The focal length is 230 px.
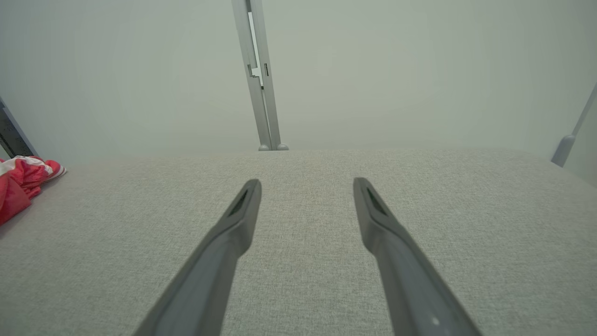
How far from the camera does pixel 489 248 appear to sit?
0.736 ft

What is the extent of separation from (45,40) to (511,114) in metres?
1.492

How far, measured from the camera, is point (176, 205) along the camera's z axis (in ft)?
1.058

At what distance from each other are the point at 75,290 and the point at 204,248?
26.8 cm

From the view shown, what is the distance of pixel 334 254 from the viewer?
23.2 centimetres

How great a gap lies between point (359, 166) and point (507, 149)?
0.295 meters

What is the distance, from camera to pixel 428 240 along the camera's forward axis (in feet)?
0.781

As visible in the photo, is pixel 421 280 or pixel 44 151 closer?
pixel 421 280

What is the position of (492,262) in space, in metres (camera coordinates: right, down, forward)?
(0.184, 0.090, 0.211)

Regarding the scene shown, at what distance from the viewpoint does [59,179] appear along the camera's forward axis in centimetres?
45.6

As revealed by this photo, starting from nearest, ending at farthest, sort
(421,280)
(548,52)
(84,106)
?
(421,280) < (548,52) < (84,106)

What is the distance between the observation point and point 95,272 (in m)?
0.238

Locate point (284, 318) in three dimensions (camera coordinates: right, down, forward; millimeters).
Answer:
(-11, 124, 187)

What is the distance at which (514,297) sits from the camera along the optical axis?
183 millimetres

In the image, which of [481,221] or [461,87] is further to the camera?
[461,87]

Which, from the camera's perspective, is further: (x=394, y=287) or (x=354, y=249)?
(x=354, y=249)

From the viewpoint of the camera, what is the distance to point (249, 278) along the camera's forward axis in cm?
21.8

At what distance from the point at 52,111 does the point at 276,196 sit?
1057 millimetres

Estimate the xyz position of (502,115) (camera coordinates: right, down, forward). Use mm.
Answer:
(631, -160, 690)

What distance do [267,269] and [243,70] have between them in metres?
0.629

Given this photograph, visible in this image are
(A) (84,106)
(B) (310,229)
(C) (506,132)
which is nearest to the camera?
(B) (310,229)

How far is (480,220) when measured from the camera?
25.8 cm

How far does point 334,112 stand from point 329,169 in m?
0.408
